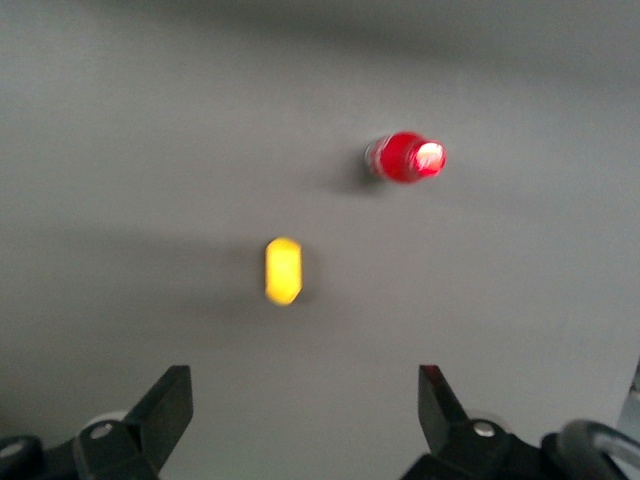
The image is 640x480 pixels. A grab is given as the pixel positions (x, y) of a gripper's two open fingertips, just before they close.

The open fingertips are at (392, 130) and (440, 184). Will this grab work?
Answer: Yes

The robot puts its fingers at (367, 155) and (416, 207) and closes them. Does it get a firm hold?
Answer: No

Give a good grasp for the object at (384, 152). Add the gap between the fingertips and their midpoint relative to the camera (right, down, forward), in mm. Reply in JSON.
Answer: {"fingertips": [[398, 186], [425, 130]], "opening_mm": 51, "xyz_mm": [73, -68, 323]}

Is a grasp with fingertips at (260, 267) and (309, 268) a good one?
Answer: Yes

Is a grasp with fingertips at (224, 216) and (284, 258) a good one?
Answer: No

